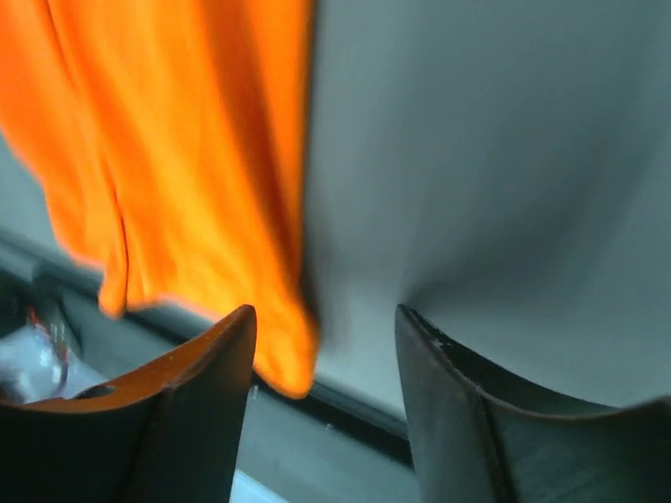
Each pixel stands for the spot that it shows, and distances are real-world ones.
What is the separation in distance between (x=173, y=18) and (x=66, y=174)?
137 millimetres

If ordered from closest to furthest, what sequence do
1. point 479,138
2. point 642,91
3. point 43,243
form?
1. point 642,91
2. point 479,138
3. point 43,243

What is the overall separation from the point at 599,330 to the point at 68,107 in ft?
0.755

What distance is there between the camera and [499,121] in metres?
0.097

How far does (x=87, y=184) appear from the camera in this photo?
8.37 inches

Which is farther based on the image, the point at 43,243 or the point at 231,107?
the point at 43,243

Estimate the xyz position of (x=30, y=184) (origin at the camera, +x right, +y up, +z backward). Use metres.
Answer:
(-0.208, 0.048, -0.277)

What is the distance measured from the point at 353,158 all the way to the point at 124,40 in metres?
0.097

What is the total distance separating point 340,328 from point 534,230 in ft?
0.297

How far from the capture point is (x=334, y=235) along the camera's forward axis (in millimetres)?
146

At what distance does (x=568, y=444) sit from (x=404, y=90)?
8.8cm

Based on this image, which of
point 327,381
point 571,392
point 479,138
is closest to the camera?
point 479,138

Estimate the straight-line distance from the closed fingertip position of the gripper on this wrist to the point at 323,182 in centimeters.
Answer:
4.6

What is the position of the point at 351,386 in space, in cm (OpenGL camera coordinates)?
(0.8, -6.1, -19.0)

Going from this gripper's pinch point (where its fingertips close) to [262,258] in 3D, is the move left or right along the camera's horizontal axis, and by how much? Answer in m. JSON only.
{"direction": "left", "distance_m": 0.025}

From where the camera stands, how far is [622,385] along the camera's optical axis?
115 mm

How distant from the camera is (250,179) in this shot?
14.4 centimetres

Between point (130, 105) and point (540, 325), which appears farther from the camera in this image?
point (130, 105)

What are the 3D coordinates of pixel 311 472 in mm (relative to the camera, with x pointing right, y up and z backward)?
(-15, -134, -252)

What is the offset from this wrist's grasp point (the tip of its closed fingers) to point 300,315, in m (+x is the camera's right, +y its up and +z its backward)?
(-0.011, -0.005, -0.019)

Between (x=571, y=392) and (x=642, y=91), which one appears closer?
(x=642, y=91)

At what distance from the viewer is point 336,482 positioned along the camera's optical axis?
242mm

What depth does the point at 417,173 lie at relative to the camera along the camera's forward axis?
0.381ft

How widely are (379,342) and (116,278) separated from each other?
0.457 feet

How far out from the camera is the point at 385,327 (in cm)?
15.7

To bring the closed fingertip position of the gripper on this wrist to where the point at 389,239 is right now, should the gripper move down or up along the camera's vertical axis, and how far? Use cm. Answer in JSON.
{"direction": "up", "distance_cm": 2.5}

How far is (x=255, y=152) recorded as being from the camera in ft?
0.460
